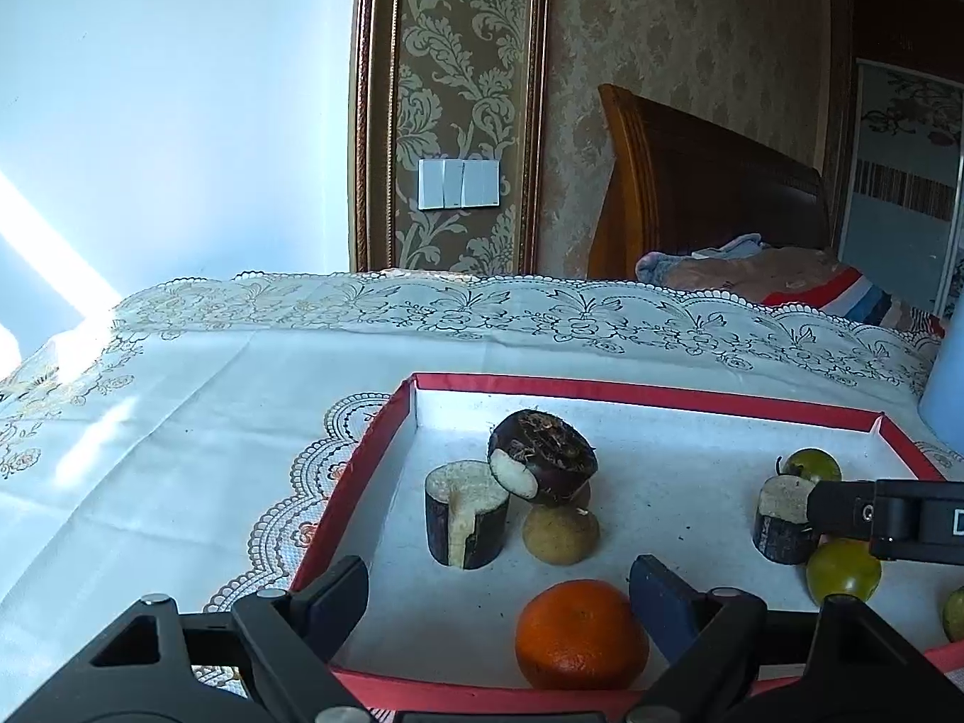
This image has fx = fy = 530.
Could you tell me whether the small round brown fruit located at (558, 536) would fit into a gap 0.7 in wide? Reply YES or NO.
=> NO
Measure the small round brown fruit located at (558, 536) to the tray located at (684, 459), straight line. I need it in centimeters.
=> 11.9 cm
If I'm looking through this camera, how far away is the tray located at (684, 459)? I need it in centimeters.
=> 28.9 cm
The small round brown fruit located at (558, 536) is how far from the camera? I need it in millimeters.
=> 206 mm
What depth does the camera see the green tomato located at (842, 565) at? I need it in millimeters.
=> 181 mm
